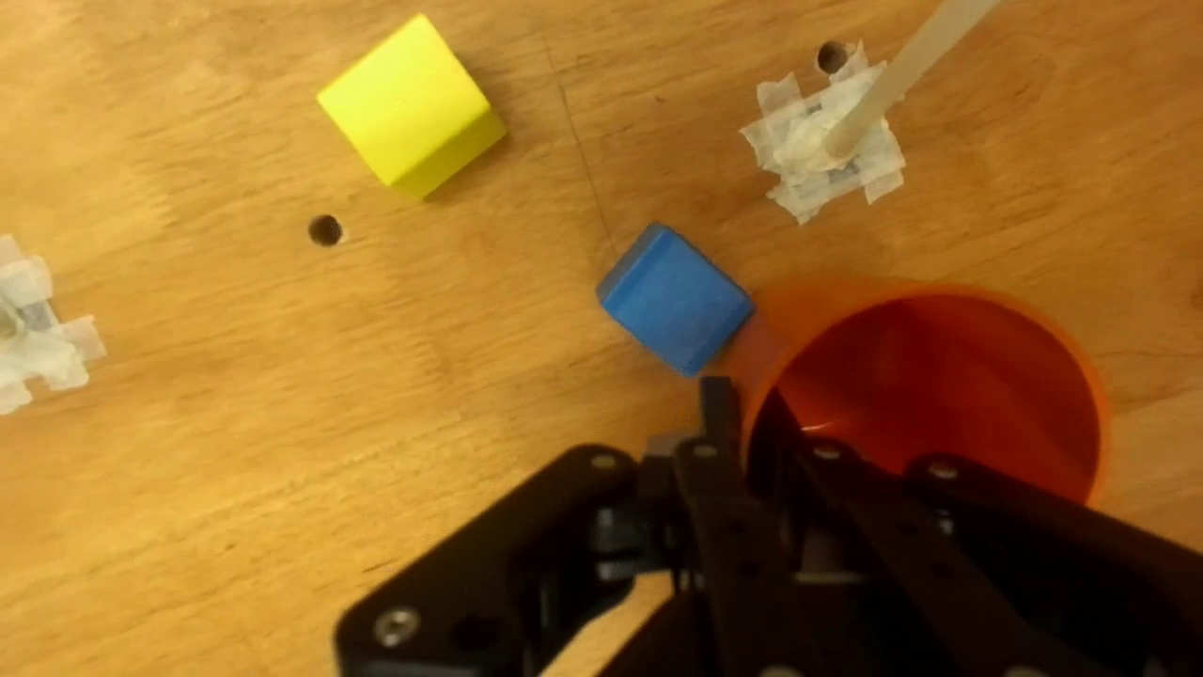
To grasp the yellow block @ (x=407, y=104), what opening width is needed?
0.034 meters.
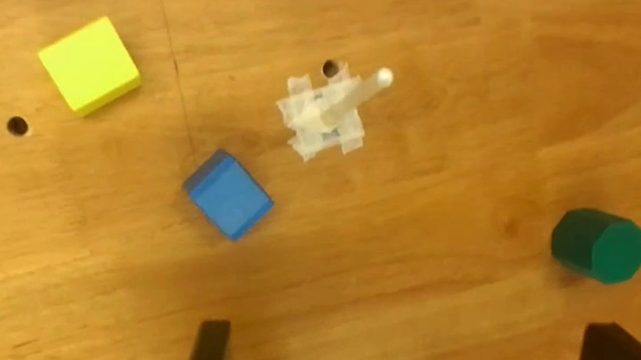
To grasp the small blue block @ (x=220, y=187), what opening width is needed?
0.039 meters.
